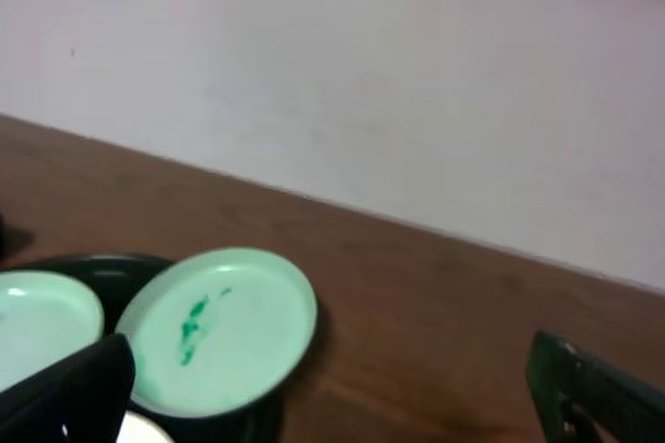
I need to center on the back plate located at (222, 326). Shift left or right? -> Left, I think.
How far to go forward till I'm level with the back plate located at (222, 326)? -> The back plate located at (222, 326): 0.236 meters.
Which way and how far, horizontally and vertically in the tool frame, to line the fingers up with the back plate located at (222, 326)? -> Move the gripper 0.099 meters left and 0.183 meters down.
